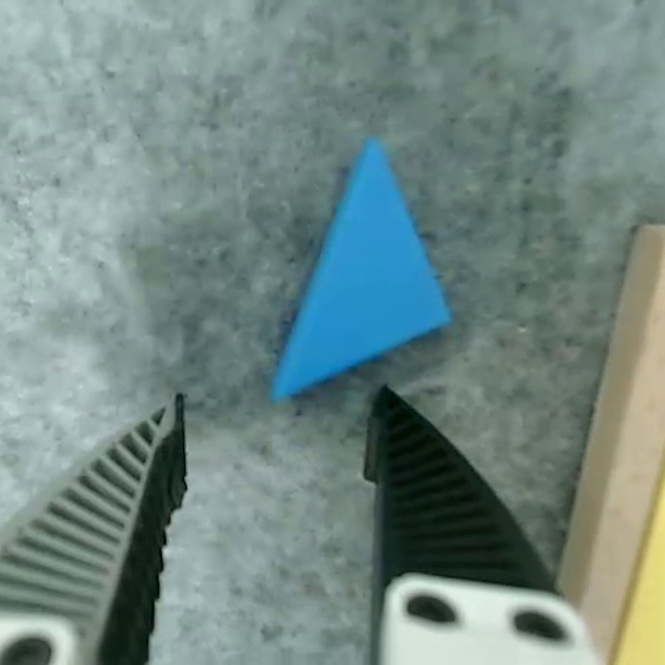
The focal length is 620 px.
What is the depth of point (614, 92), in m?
0.11
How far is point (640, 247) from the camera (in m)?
0.11
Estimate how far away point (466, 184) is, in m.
0.11
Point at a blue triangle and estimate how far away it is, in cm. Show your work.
Position in the image: (366, 277)
Edges: (315, 266), (448, 316)
Size in the image = √((448 − 315)² + (316 − 266)²) = 142 px
True size ≈ 2.5 cm
Depth = focal length × true size ÷ size in the image = 620 × 2.5 ÷ 142 = 10.9 cm
